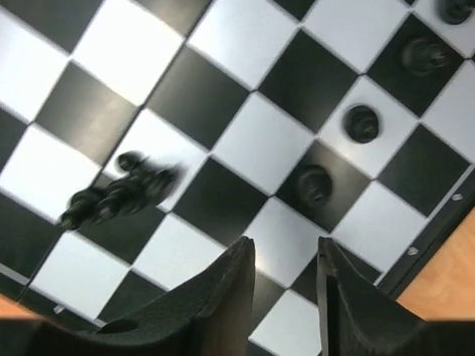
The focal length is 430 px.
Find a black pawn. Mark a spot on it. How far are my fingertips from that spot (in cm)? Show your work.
Where the fingertips would meet: at (285, 247), depth ≈ 14.9 cm
Black pawn: at (361, 120), depth ≈ 17.4 cm
Forward = object depth - fingertip depth = 17.4 - 14.9 = 2.5 cm
Right of the fingertips ≈ 2.9 cm
Down from the fingertips ≈ -4.8 cm
Distance = sqrt(forward^2 + right^2 + down^2) = sqrt(2.5^2 + 2.9^2 + (-4.8)^2) = 6.1 cm
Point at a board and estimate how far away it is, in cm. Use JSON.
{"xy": [195, 58], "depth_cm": 17.0}
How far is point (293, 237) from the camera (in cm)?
19.1
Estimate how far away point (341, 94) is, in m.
0.177
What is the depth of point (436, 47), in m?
0.155
